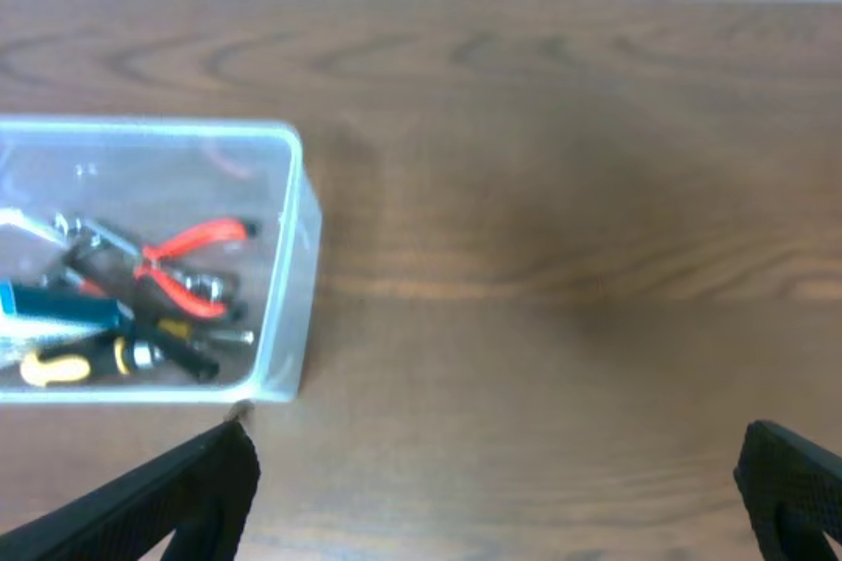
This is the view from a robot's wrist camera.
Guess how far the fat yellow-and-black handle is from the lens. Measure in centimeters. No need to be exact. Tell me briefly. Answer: Maybe 36 centimetres.
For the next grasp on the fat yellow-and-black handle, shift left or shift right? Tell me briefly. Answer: Hmm, left.
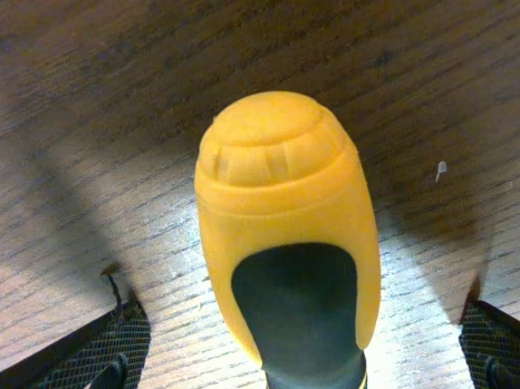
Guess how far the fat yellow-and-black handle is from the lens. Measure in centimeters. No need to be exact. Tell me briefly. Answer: Maybe 5 centimetres.
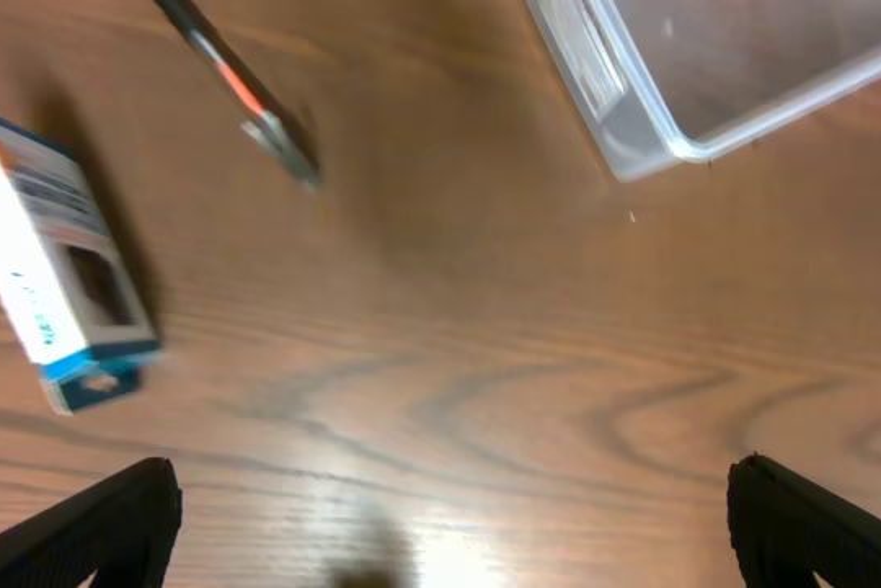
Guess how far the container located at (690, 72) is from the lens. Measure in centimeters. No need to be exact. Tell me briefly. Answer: Maybe 37 centimetres.
